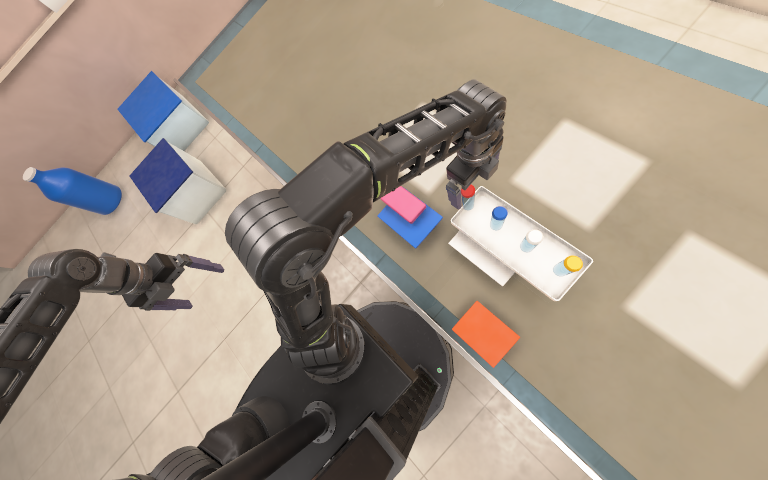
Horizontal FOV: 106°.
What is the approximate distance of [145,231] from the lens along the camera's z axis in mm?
2344

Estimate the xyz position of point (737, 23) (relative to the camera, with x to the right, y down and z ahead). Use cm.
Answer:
(185.8, -113.8, 151.6)

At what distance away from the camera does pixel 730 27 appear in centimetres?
152.1

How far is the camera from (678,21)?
63.05 inches

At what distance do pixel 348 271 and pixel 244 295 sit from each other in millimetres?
757

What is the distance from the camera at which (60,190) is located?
7.105ft

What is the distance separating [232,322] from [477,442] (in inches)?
62.93

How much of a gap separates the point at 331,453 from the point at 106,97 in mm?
3282

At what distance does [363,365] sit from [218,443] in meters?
0.345

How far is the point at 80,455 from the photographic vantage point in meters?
1.978

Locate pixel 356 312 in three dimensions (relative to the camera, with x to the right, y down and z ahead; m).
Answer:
(-0.075, 0.197, 0.784)

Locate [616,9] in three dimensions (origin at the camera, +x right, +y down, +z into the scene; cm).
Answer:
(138.3, -137.2, 171.7)

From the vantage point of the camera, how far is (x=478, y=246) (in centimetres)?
78.2

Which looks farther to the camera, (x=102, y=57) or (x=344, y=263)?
(x=102, y=57)

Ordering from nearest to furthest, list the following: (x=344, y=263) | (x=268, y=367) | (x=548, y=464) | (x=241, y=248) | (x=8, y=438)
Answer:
1. (x=241, y=248)
2. (x=268, y=367)
3. (x=548, y=464)
4. (x=344, y=263)
5. (x=8, y=438)

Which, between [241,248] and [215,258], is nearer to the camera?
[241,248]

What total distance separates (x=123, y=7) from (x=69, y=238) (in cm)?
198.2

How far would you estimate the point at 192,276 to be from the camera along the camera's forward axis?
82.52 inches

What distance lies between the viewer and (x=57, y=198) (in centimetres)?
218.6

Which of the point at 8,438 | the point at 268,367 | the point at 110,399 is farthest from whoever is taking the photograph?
the point at 8,438

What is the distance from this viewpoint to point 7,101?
2062mm

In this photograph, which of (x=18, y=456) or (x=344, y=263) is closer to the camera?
(x=344, y=263)

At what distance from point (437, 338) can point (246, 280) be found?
4.453 ft
